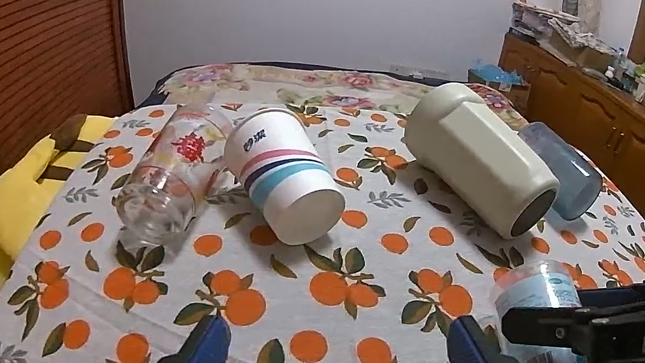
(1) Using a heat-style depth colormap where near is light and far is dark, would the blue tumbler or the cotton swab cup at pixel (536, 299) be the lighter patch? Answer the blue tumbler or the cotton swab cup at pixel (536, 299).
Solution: the cotton swab cup
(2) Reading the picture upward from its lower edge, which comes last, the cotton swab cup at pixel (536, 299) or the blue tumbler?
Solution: the blue tumbler
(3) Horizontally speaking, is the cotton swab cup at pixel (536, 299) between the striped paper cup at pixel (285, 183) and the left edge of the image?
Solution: no
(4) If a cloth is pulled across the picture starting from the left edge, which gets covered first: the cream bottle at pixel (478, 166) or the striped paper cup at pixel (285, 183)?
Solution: the striped paper cup
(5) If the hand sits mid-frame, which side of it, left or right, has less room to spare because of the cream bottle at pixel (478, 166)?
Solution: right
